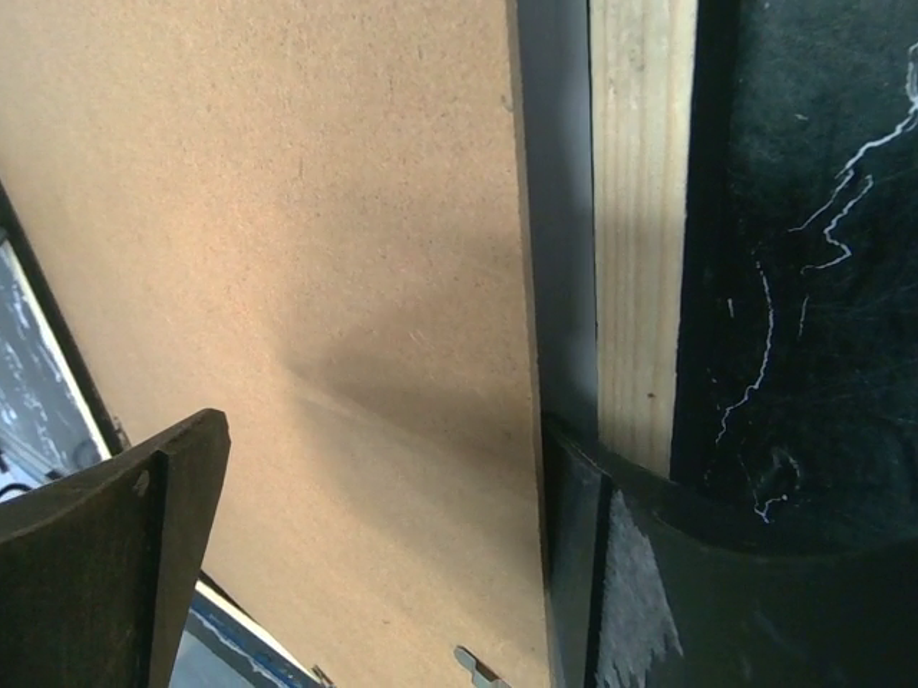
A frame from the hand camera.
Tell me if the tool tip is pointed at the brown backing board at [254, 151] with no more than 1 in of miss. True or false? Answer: false
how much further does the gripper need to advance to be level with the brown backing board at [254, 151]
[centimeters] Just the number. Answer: 5.2
